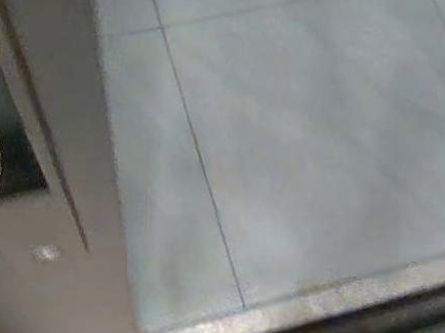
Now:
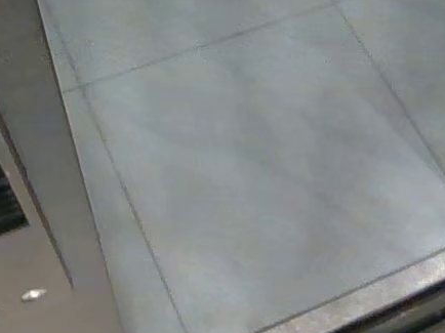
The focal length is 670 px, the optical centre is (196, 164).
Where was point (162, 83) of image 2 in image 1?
[243, 35]
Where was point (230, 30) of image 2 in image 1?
out of view
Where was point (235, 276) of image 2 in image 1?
[293, 234]
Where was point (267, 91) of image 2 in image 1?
[346, 57]
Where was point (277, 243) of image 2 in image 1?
[337, 208]
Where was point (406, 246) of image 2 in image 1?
out of view
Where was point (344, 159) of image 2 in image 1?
[413, 135]
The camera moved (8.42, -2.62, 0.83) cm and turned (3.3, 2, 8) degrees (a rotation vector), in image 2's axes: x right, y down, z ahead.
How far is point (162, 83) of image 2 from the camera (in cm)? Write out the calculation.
Match in image 1: (243, 35)
Lens distortion: small
Corrected for the turn = (243, 35) rotated by (-3.3, -2, -8) degrees = (204, 71)
Disparity in x = 204 - 162 = 42 px
Pixels from centre = 204 - 196 = 8 px
Depth = (focal length * move right - pixels from centre * move ahead) / disparity = (670 * 8.42 - 8 * 0.83) / 42 = (5641.4 - 6.64) / 42 = 5634.76 / 42 = 134.2 cm
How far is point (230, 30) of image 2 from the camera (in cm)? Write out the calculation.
Match in image 1: out of view, so can't triangulate
Estimated depth ~ 141.8 cm
